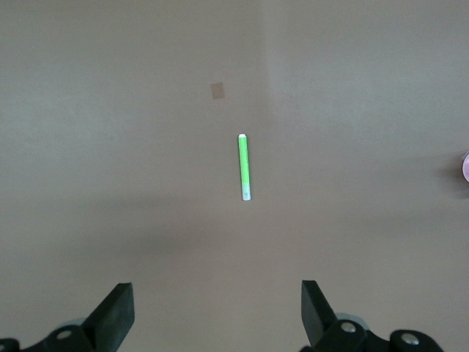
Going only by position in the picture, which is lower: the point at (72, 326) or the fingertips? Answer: the point at (72, 326)
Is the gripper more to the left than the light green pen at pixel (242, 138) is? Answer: yes
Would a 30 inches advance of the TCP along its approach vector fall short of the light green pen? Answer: no
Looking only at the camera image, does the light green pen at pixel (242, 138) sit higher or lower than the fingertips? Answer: higher
